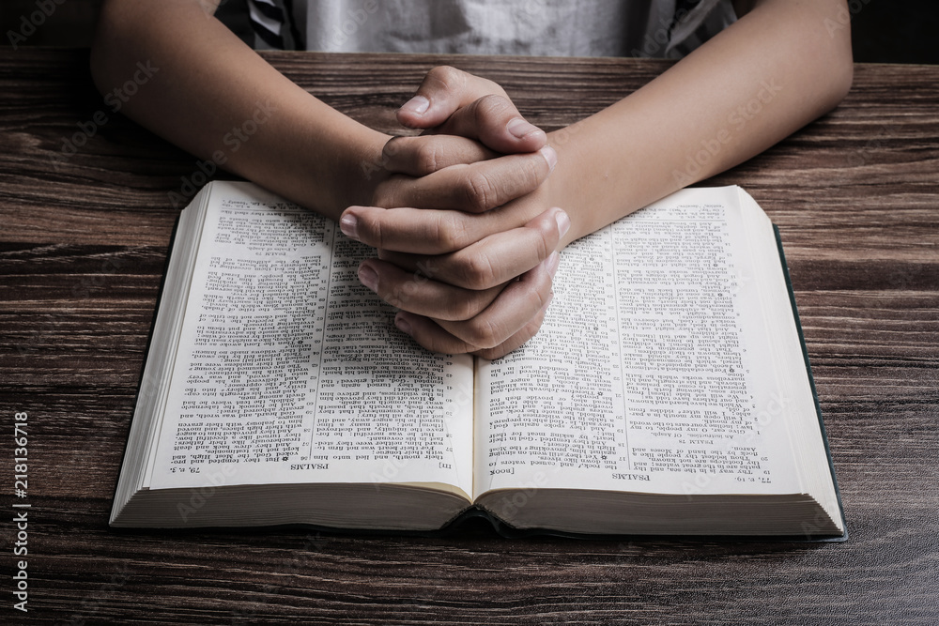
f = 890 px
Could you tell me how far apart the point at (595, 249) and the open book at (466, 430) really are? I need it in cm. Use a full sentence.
The point at (595, 249) and the open book at (466, 430) are 11.3 cm apart.
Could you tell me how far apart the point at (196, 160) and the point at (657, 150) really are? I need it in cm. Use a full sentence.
The point at (196, 160) and the point at (657, 150) are 23.1 cm apart.
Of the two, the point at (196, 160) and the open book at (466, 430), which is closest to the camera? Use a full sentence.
Looking at the point at (196, 160) and the open book at (466, 430), the camera sits closer to the open book at (466, 430).
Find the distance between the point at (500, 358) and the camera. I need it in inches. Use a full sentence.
The z-distance from the camera to the point at (500, 358) is 14.4 in.
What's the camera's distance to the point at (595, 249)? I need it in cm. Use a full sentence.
The point at (595, 249) appears at a camera distance of 40.6 cm.
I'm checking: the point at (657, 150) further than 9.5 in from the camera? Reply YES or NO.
YES
